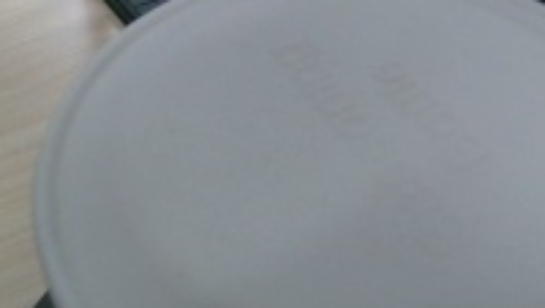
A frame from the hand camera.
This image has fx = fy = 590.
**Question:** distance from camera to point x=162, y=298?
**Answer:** Around 6.1 centimeters

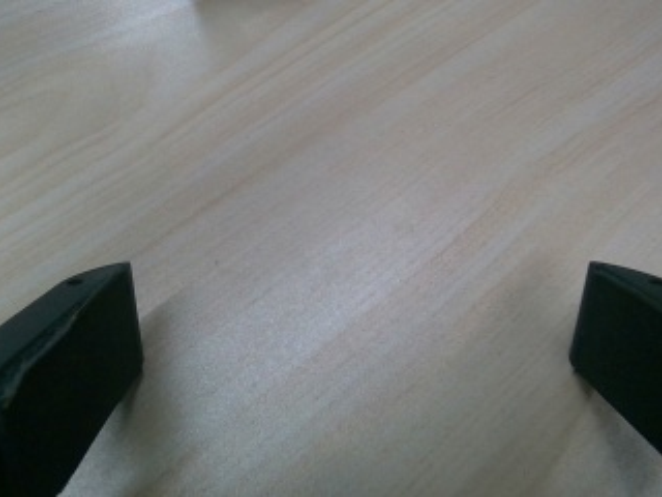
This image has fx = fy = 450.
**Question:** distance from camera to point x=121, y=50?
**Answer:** Around 15.0 centimeters

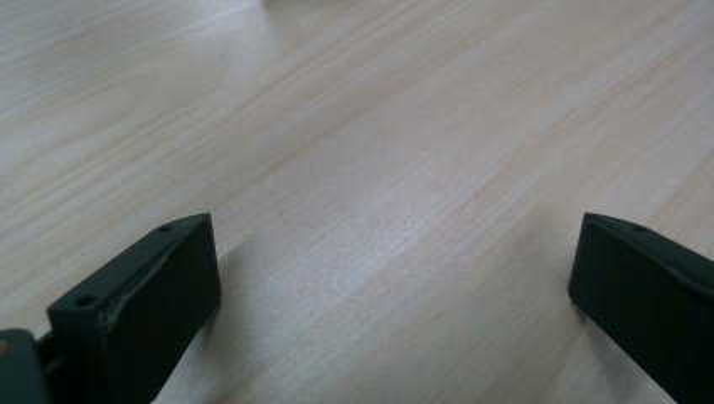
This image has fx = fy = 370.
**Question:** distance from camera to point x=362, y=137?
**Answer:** Around 13.2 centimeters

